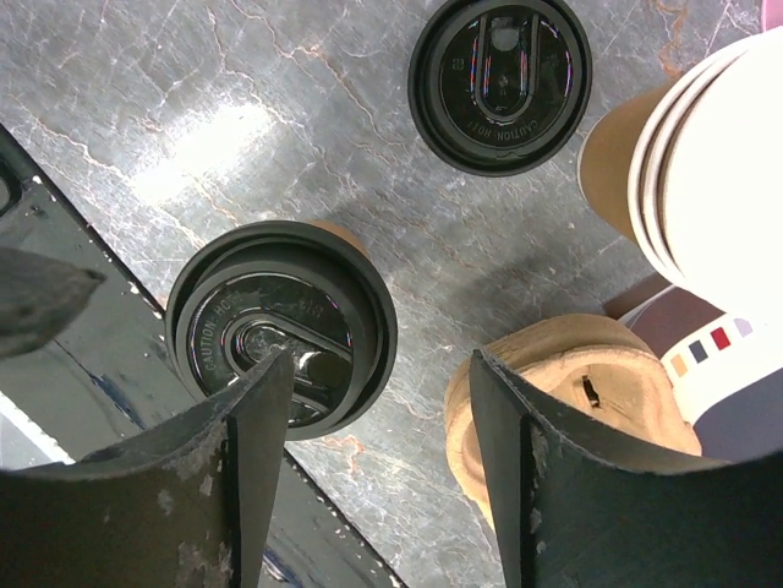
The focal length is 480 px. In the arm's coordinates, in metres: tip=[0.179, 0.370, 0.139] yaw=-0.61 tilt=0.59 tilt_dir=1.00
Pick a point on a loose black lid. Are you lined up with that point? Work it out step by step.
Loose black lid: pixel (499, 82)
Going straight down, the gripper lands at: (386, 327)
Gap right in the image ≈ 0.052 m
Gap up in the image ≈ 0.096 m
Image right, in the arm's axes = (cos(yaw), sin(yaw)) = (cos(-0.61), sin(-0.61)) = (0.820, -0.573)
Image up, in the arm's axes = (-sin(yaw), cos(yaw)) = (0.573, 0.820)
Move = gap right * image right + gap up * image up = 0.052 * (0.820, -0.573) + 0.096 * (0.573, 0.820) = (0.098, 0.049) m
Target = tip + move = (0.179, 0.370) + (0.098, 0.049) = (0.277, 0.419) m
Distance to move = sqrt(0.098^2 + 0.049^2) = 0.110 m
Lined up (within 0.02 m)? 0.110 >= 0.02, so no
